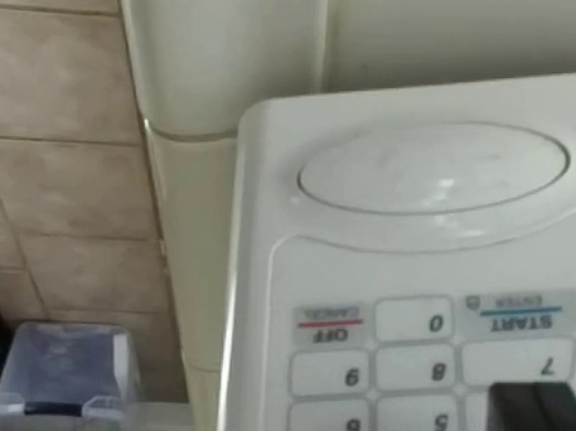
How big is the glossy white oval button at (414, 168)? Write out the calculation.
True size ~ 6.4 cm
Edge pixels: (298, 173), (568, 162)
Size in pixels = sqrt((568 - 298)**2 + (173 - 162)**2) = 270 px
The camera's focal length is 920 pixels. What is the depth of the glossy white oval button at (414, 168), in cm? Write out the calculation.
Distance from the camera = focal length * true size / size in pixels = 920 * 6.4 / 270 = 21.8 cm
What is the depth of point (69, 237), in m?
1.915
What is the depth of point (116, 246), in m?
1.938
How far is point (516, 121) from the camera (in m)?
0.224
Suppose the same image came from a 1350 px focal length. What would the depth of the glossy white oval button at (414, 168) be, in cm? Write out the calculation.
Distance from the camera = focal length * true size / size in pixels = 1350 * 6.4 / 270 = 32.0 cm
